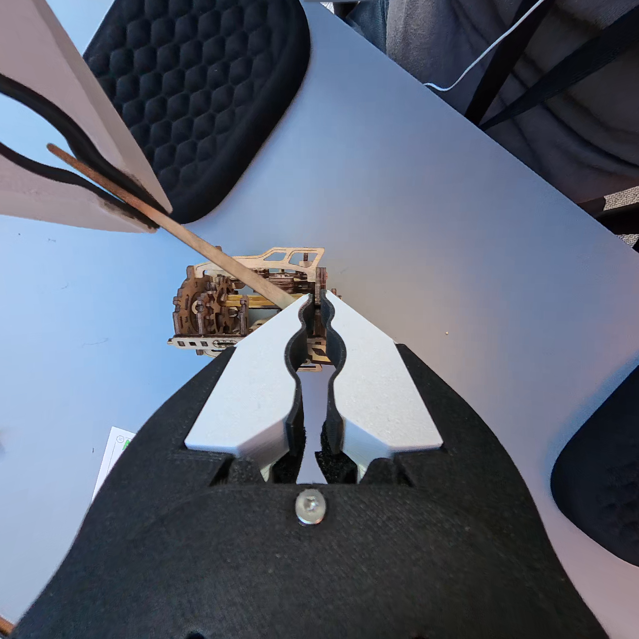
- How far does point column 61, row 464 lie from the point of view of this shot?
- 23.1 centimeters
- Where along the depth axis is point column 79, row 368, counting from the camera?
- 22.3 centimeters
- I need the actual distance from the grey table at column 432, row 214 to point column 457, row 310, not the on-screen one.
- 7.6 centimeters
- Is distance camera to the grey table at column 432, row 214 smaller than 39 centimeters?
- Yep
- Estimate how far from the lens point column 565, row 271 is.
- 20.5 centimeters
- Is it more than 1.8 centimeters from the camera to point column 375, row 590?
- Yep
